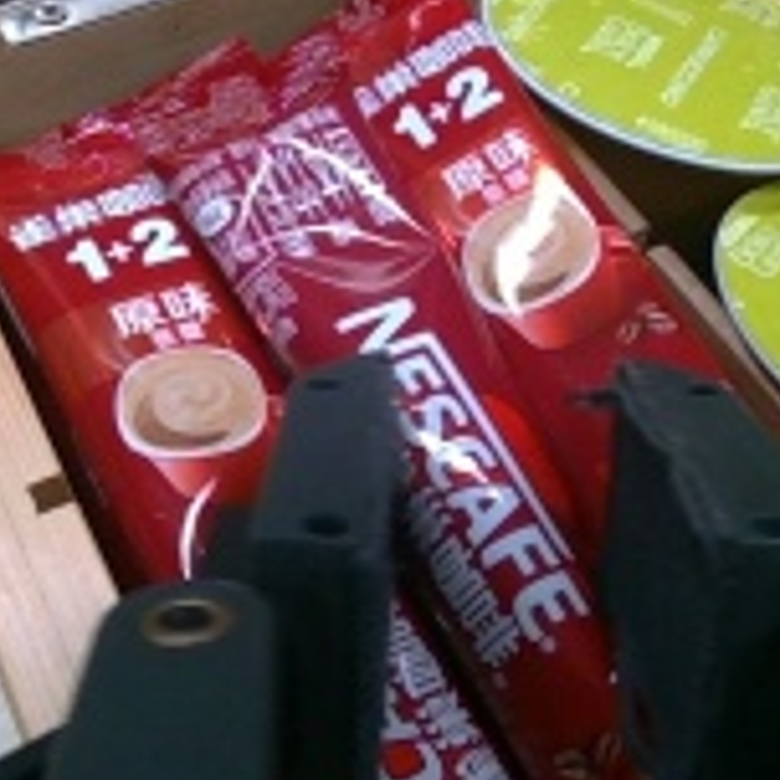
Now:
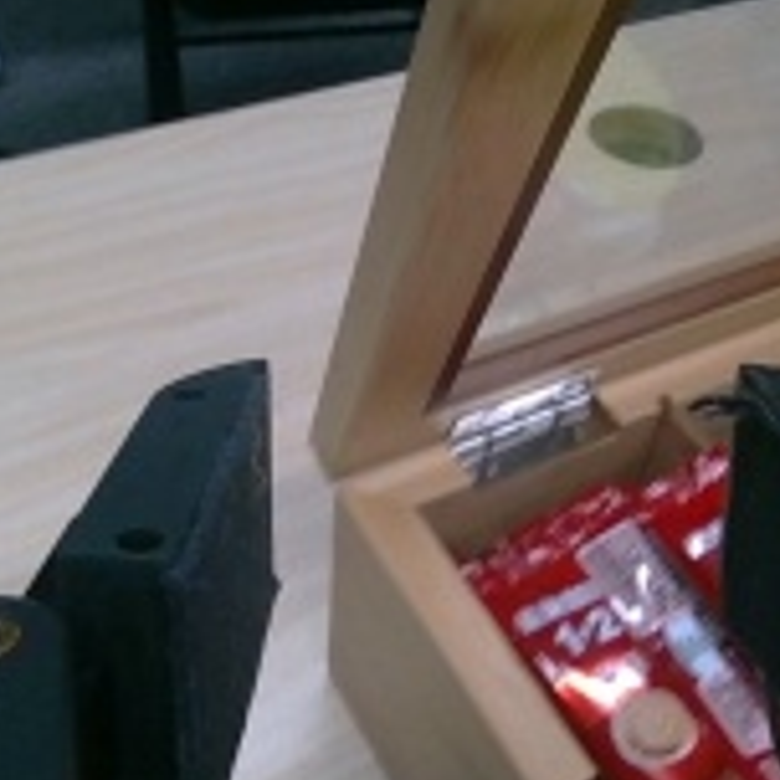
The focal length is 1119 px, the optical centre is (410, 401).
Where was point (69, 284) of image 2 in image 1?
out of view
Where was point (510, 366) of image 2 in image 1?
out of view
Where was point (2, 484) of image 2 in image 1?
out of view
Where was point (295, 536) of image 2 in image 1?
out of view
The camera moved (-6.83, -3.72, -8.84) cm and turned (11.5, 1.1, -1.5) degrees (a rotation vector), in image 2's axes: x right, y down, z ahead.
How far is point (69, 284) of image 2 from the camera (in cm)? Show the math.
In image 1: out of view, so can't triangulate
Estimated depth ≈ 38.5 cm
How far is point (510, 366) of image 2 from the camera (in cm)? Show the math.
In image 1: out of view, so can't triangulate
Estimated depth ≈ 24.5 cm
